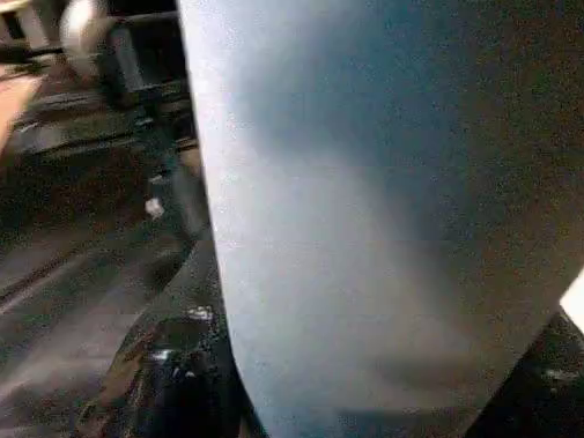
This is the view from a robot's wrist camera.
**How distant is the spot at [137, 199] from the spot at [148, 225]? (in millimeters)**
22

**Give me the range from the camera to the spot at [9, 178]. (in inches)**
10

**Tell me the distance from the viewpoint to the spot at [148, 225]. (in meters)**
0.23

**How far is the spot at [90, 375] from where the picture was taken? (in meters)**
0.17

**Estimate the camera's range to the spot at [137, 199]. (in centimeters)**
24

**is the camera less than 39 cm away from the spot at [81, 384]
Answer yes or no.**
Yes

